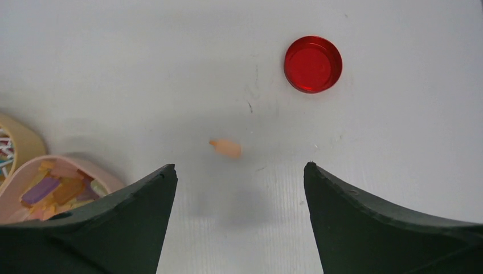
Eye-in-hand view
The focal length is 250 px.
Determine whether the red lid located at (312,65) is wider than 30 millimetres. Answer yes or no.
Yes
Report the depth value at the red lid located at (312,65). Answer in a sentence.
Looking through the camera, the red lid located at (312,65) is about 281 millimetres away.
